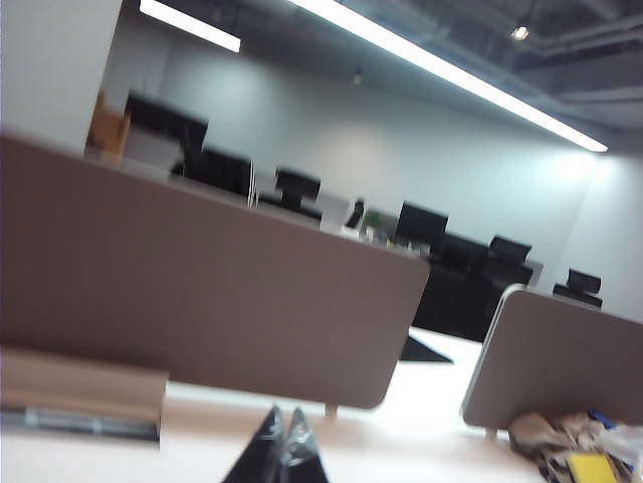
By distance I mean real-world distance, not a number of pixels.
### Can you estimate how far the spot at (84, 20) is from the spot at (144, 310)? A rough figure will do.
Close to 211cm.

### Is the spot at (164, 459) at less than 30cm from the camera? True or false?
False.

### Which is more close to camera, the spot at (425, 168) or the spot at (84, 20)?
The spot at (84, 20), I think.

